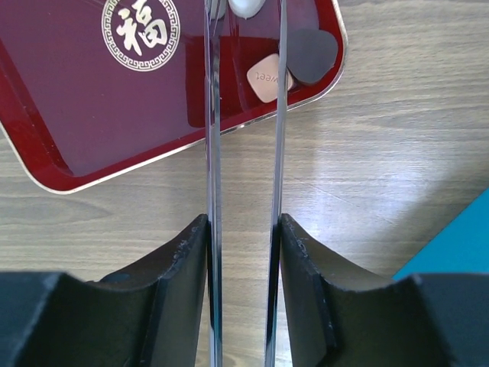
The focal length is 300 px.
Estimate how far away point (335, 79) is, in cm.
17.5
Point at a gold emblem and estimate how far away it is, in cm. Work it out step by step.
Location: (140, 30)
Opposite edges: (103, 35), (179, 35)
Size in the image = 179 - 103 = 76 px
True size: about 5.4 cm
Distance = focal length * true size / size in the image = 300 * 5.4 / 76 = 21.3 cm
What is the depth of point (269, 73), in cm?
18.7
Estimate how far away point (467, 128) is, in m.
0.193
